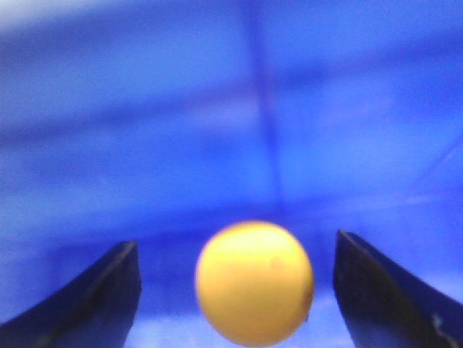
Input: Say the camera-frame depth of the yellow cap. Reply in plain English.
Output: Estimated at 0.109 m.
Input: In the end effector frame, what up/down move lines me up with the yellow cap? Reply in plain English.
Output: Offset is 0.001 m down.
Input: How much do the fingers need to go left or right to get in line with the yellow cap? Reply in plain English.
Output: 0.005 m to the right or so.
